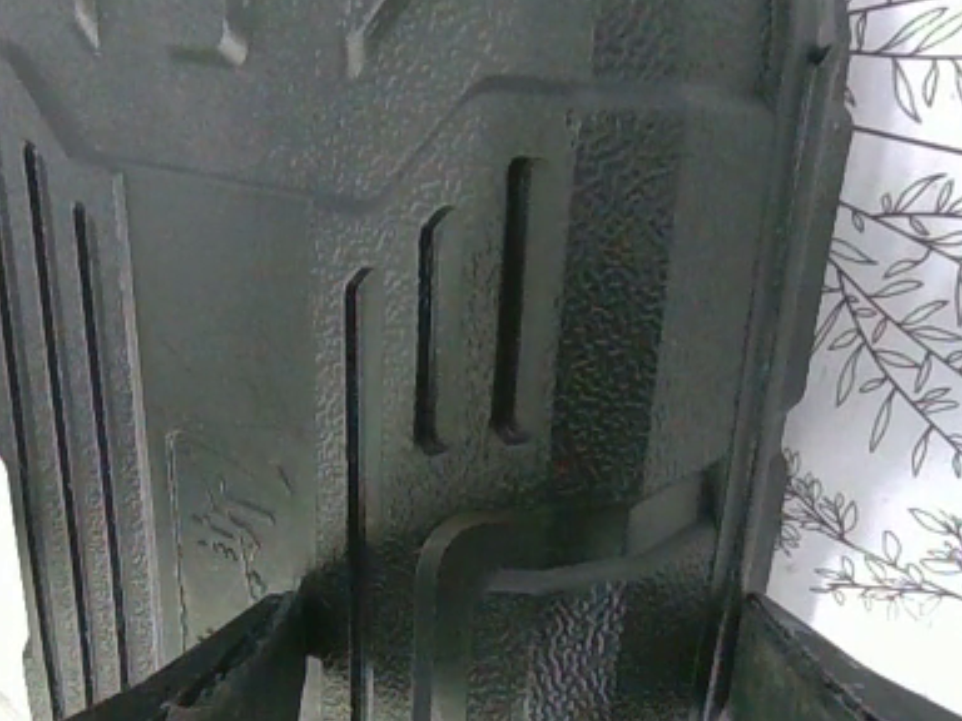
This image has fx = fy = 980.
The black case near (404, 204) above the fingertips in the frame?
Yes.
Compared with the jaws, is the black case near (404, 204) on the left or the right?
With respect to the fingers, the black case near (404, 204) is located on the left.
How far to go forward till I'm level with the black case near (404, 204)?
The gripper's remaining advance to be level with the black case near (404, 204) is 14 millimeters.
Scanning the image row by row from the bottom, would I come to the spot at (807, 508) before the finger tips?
No.
